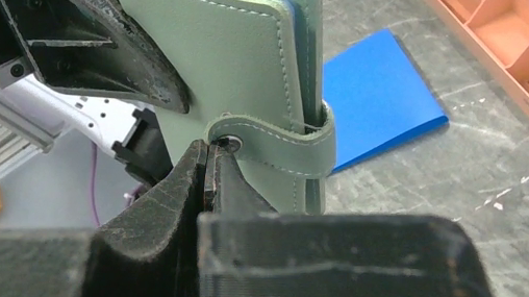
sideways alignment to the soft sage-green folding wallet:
right by 0.7 centimetres
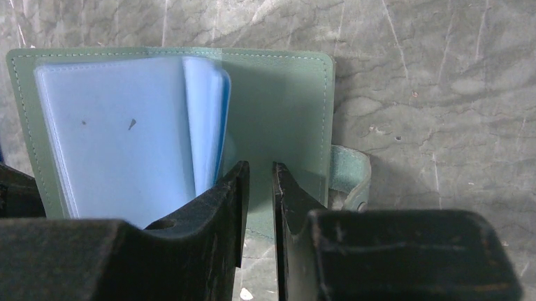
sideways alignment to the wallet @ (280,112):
right by 0.9 centimetres
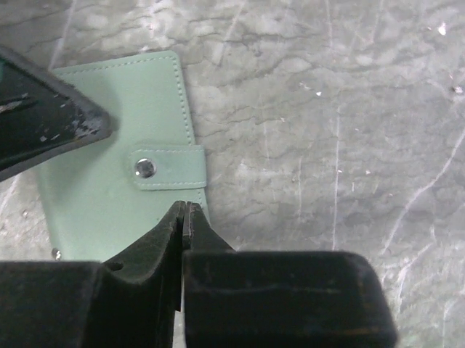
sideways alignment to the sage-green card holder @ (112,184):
left by 3.9 centimetres
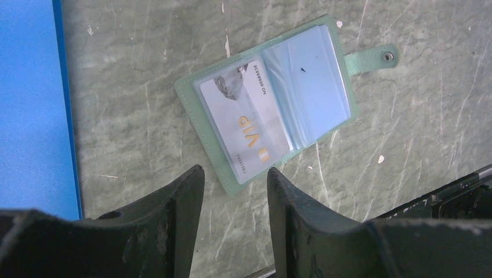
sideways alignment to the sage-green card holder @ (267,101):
right by 2.4 centimetres
